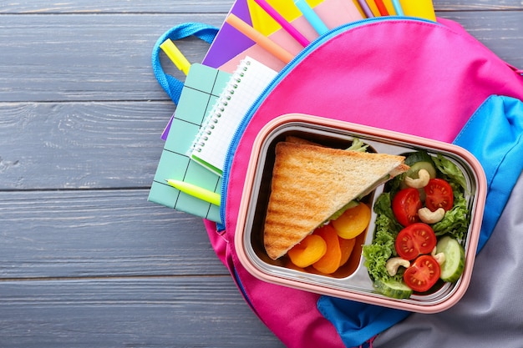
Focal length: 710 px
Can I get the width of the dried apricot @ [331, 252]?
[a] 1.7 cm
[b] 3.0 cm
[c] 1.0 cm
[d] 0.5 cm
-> b
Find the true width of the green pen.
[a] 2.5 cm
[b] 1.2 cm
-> b
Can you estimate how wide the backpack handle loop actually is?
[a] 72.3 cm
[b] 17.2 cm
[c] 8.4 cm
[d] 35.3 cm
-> c
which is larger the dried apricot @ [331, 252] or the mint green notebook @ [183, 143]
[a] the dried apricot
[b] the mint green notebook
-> b
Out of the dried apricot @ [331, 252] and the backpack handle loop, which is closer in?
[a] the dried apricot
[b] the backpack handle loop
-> a
